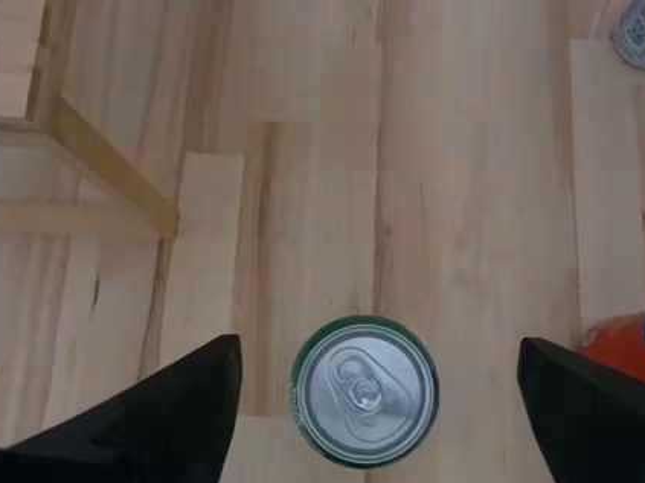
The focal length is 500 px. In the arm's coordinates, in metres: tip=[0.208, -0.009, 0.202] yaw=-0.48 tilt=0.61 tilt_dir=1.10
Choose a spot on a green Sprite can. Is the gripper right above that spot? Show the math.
Green Sprite can: pixel (363, 387)
Spot straight below the gripper: (376, 385)
Error right in the picture ≈ -0.005 m
Error up in the picture ≈ -0.001 m
Picture right, in the arm's axes = (cos(yaw), sin(yaw)) = (cos(-0.48), sin(-0.48)) = (0.887, -0.462)
Picture up, in the arm's axes = (-sin(yaw), cos(yaw)) = (0.462, 0.887)
Move = error right × picture right + error up × picture up = -0.005 × (0.887, -0.462) + (-0.001) × (0.462, 0.887) = (-0.005, 0.001) m
Target = tip + move = (0.208, -0.009) + (-0.005, 0.001) = (0.203, -0.008) m
Distance to move = √((-0.005)² + 0.001²) = 0.005 m
Lined up (within 0.02 m)? 0.005 < 0.02, so yes
